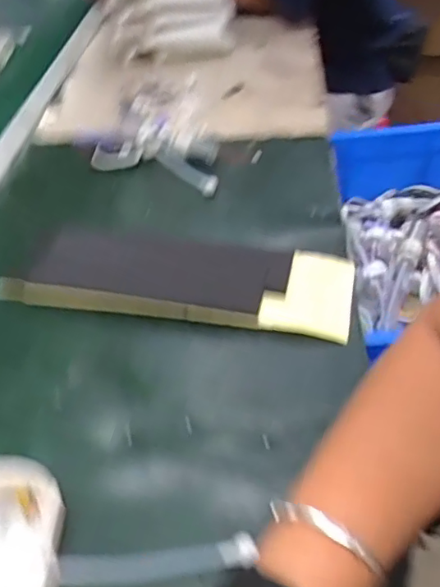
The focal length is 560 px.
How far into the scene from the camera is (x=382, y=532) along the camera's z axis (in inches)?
10.60

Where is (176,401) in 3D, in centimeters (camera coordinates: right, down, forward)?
(-3.4, 8.5, 43.6)

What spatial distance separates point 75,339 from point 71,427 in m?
0.088

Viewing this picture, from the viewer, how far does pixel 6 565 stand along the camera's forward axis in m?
0.317

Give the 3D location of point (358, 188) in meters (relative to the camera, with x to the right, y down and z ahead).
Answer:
(0.222, -0.168, 0.900)

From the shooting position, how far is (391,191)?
35.12 inches

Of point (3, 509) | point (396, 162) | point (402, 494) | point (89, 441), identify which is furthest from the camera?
point (396, 162)

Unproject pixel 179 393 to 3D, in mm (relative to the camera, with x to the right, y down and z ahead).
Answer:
(-32, 80, 441)

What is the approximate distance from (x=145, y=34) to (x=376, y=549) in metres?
0.869

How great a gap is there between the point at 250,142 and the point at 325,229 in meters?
0.206

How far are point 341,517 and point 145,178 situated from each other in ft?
1.634

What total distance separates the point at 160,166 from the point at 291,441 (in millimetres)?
417

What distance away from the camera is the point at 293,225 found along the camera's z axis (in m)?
0.609

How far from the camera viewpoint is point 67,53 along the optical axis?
1.028 metres

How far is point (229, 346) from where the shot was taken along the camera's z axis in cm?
47.5

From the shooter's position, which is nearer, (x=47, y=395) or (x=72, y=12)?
(x=47, y=395)

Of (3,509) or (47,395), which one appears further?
(47,395)

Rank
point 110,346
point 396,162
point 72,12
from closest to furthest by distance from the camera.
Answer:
point 110,346, point 396,162, point 72,12

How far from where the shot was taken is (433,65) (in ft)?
5.597

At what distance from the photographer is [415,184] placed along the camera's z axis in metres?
0.889

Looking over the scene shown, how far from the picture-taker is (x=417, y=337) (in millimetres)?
319

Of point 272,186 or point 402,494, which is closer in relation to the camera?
point 402,494

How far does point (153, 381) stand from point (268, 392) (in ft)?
0.303
